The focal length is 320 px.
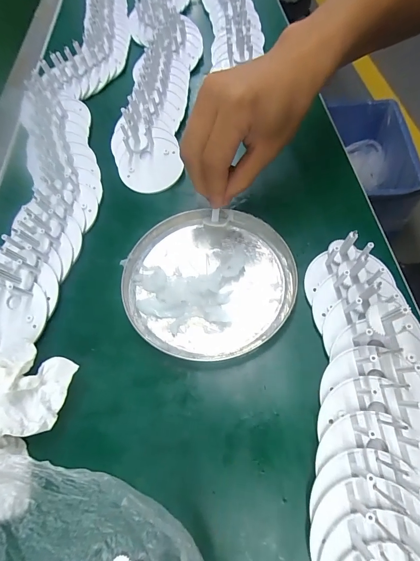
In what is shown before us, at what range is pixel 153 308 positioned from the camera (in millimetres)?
232

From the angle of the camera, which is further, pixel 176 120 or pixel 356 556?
pixel 176 120

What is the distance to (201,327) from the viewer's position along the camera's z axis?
0.23 metres

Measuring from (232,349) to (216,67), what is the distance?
1.126 feet

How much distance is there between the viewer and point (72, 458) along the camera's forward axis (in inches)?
7.47

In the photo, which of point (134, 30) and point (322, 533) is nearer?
point (322, 533)

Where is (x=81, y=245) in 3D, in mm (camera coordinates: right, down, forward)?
(-108, -29, 268)

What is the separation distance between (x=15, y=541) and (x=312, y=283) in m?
0.23

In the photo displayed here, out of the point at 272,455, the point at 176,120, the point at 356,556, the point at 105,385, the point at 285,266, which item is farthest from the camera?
the point at 176,120

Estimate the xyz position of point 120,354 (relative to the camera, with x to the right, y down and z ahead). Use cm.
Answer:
(-6.3, 5.2, 22.3)

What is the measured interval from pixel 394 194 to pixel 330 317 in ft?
2.71

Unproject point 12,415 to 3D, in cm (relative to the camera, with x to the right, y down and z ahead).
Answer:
(-10.9, 7.4, 17.5)

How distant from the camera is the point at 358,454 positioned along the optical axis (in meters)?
0.17

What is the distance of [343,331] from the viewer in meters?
0.21

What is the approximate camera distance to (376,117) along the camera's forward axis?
109.2 centimetres

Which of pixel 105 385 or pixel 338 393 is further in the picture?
pixel 105 385

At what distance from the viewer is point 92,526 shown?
0.17 m

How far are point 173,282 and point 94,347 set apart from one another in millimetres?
73

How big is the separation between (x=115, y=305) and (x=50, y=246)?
2.90 inches

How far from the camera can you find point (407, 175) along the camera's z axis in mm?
983

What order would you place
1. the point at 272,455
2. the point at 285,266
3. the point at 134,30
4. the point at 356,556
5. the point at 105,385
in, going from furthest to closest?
the point at 134,30
the point at 285,266
the point at 105,385
the point at 272,455
the point at 356,556

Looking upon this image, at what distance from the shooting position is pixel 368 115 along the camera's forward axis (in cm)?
109.1

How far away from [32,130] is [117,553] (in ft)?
1.13
